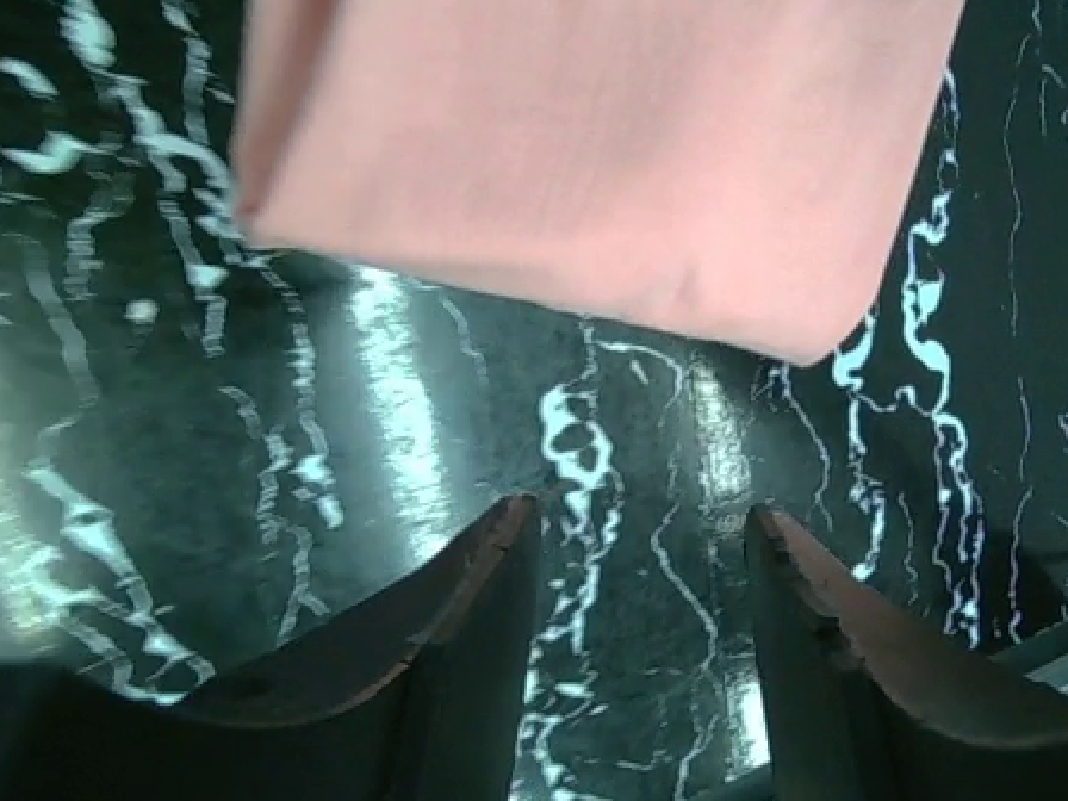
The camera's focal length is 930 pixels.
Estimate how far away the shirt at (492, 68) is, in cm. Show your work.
Real size ≈ 22.2 cm
Endpoints: (244, 53), (934, 97)
Apparent size = √((934 − 244)² + (97 − 53)²) = 691 px
Depth = focal length × real size ÷ apparent size = 930 × 22.2 ÷ 691 = 29.9 cm
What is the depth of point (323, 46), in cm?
24.7
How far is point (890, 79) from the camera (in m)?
0.314
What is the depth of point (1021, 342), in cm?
44.0
